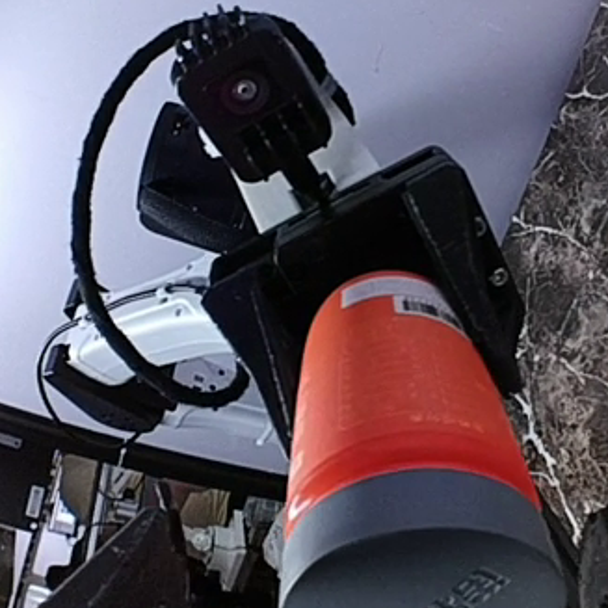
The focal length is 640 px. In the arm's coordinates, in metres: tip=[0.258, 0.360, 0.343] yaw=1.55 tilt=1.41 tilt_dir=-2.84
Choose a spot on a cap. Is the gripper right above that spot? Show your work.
Cap: at (426, 592)
Where the gripper would land: (382, 544)
Gap right in the picture ≈ -0.003 m
Gap up in the picture ≈ -0.007 m
Picture right, in the arm's axes = (cos(yaw), sin(yaw)) = (cos(1.55), sin(1.55)) = (0.021, 1.000)
Picture up, in the arm's axes = (-sin(yaw), cos(yaw)) = (-1.000, 0.021)
Move = gap right * picture right + gap up * picture up = -0.003 * (0.021, 1.000) + (-0.007) * (-1.000, 0.021) = (0.007, -0.003) m
New position = tip + move = (0.258, 0.360) + (0.007, -0.003) = (0.265, 0.357) m
Distance to move = sqrt(0.007^2 + (-0.003)^2) = 0.008 m
Lined up (within 0.02 m)? 0.008 < 0.02, so yes
